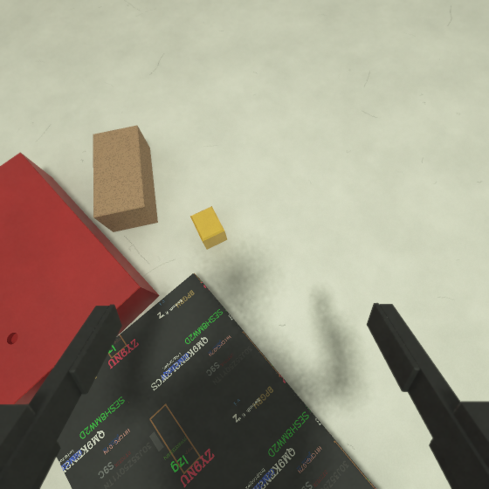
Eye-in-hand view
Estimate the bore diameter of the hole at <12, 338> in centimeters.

Approximately 0.8 cm

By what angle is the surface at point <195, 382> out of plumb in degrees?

Approximately 90°

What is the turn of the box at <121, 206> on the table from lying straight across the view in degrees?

Approximately 78°

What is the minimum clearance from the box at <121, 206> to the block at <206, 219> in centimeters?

Approximately 3.6 cm

